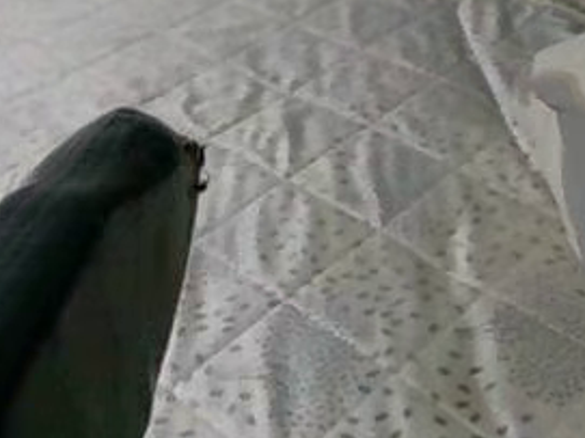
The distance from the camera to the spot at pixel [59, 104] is 858mm.
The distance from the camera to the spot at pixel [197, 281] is 664mm.
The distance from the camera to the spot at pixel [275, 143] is 773mm.
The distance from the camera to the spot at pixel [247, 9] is 951mm.
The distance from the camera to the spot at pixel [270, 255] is 675mm.
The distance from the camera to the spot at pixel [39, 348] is 69mm.
